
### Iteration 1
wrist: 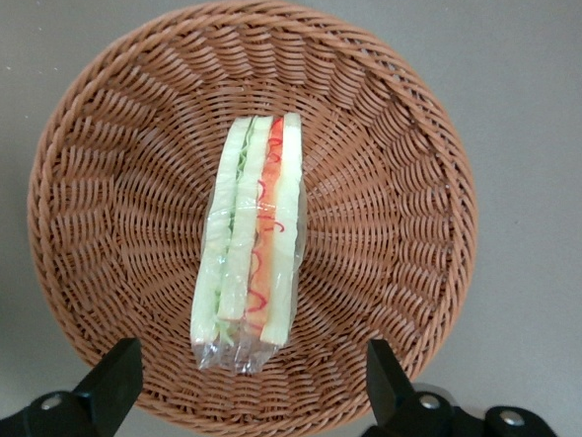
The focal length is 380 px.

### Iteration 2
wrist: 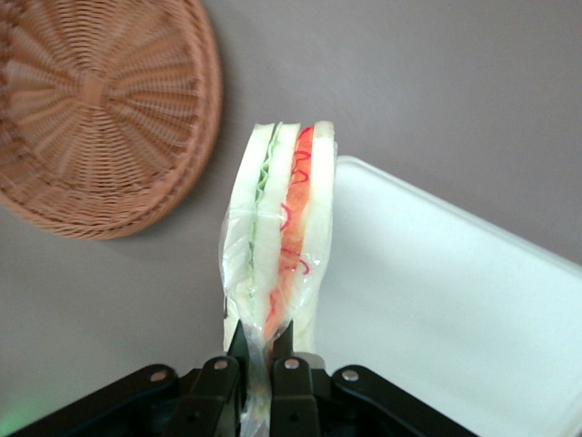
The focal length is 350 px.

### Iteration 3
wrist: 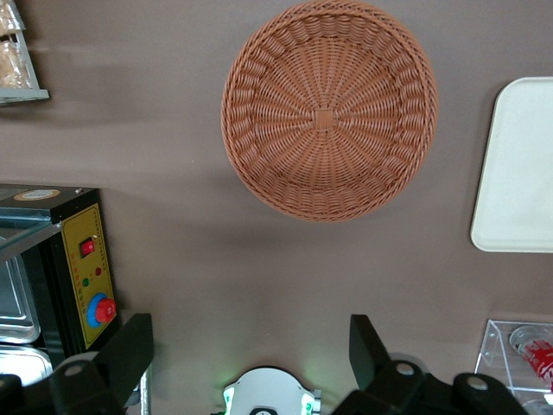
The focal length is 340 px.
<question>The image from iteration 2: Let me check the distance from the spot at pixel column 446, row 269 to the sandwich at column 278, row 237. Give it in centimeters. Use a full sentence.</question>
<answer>The sandwich at column 278, row 237 lies at a distance from the spot at pixel column 446, row 269 of about 27.8cm.</answer>
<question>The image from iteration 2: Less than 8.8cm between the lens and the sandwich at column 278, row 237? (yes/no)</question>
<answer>No.</answer>
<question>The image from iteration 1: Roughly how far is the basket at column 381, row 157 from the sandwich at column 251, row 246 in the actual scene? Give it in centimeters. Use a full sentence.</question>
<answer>The real-world distance between the basket at column 381, row 157 and the sandwich at column 251, row 246 is approximately 13.1cm.</answer>
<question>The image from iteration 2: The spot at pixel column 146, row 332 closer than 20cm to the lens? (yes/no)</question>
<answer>No.</answer>
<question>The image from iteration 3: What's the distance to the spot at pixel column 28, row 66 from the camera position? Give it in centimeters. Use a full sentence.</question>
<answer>The distance from the camera to the spot at pixel column 28, row 66 comes out to 49.9cm.</answer>
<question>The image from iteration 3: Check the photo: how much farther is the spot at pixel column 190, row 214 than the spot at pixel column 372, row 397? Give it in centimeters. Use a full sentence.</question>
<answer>Seen from the camera, the spot at pixel column 190, row 214 lies further off than the spot at pixel column 372, row 397 by about 49.5cm.</answer>
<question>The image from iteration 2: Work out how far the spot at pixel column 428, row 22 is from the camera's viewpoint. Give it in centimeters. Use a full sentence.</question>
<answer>Relative to the camera, the spot at pixel column 428, row 22 sits at a depth of 32.8cm.</answer>
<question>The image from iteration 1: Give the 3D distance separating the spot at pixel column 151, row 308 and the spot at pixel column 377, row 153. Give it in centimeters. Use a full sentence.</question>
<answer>Between the spot at pixel column 151, row 308 and the spot at pixel column 377, row 153, the distance is 21.1cm.</answer>
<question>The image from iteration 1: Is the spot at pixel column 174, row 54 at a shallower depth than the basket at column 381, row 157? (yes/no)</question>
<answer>Yes.</answer>
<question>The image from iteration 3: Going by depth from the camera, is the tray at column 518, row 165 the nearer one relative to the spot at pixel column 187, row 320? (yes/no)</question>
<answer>Yes.</answer>
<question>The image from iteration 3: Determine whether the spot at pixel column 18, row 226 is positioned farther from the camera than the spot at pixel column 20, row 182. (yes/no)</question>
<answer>No.</answer>
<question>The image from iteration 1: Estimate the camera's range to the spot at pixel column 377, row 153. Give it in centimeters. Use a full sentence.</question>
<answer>In camera coordinates, the spot at pixel column 377, row 153 has a depth of 27.6cm.</answer>
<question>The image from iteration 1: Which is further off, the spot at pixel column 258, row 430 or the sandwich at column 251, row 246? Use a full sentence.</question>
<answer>Of the spot at pixel column 258, row 430 and the sandwich at column 251, row 246, the one with the larger depth is the spot at pixel column 258, row 430.</answer>
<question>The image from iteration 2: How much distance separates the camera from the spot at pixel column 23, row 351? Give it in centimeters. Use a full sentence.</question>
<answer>Seen from the camera, the spot at pixel column 23, row 351 lies at a depth of 46.2cm.</answer>
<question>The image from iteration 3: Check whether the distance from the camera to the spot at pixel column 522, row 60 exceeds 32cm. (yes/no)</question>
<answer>Yes.</answer>
